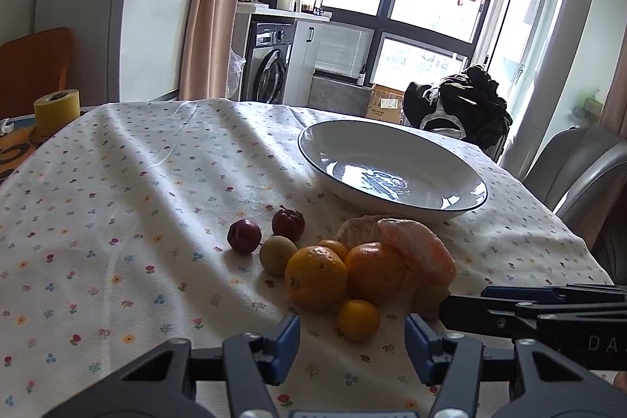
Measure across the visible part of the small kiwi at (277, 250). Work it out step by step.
Real span ≈ 2.6 cm
Opposite edges: (266, 272), (284, 237)
Span in the image = √((284 − 266)² + (272 − 237)²) = 39 px
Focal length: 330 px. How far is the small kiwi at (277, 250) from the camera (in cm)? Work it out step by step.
Distance from the camera = focal length × real span / span in the image = 330 × 2.6 / 39 = 22.0 cm
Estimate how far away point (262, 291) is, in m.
0.204
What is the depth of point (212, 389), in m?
0.146
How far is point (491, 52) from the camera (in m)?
1.899
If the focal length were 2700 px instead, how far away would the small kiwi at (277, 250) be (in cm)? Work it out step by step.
Distance from the camera = focal length × real span / span in the image = 2700 × 2.6 / 39 = 180.0 cm
